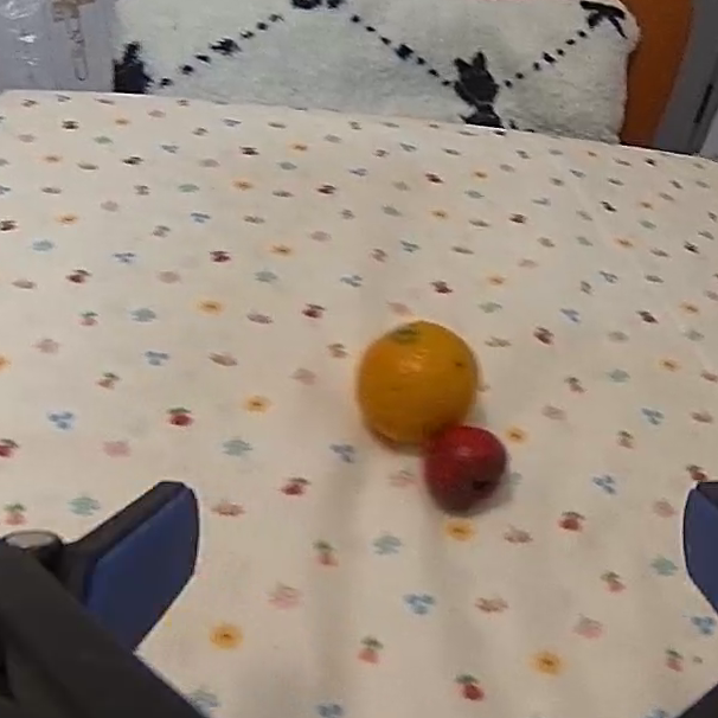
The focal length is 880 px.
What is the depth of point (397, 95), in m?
0.732
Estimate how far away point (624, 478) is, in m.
0.287
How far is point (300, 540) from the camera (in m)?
0.239
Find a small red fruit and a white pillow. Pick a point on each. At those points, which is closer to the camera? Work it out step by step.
Small red fruit: at (466, 459), depth ≈ 25.4 cm
White pillow: at (281, 37), depth ≈ 68.2 cm
Depths: 25.4 < 68.2
Answer: small red fruit
